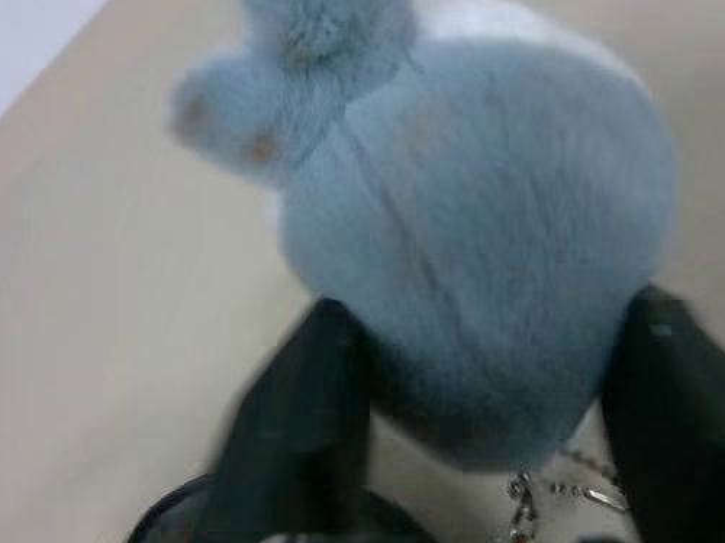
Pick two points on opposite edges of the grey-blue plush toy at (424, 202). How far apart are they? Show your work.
Actual size ≈ 6.5 cm
Opposite edges: (182, 81), (626, 303)
Apparent size = √((626 − 182)² + (303 − 81)²) = 496 px
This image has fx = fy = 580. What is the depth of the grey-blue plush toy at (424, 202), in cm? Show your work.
Depth = focal length × actual size / apparent size = 580 × 6.5 / 496 = 7.6 cm
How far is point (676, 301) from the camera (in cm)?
7.6
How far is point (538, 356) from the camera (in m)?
0.074
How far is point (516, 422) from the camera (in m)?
0.077
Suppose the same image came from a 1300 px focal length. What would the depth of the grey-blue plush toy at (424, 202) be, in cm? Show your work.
Depth = focal length × actual size / apparent size = 1300 × 6.5 / 496 = 17.0 cm
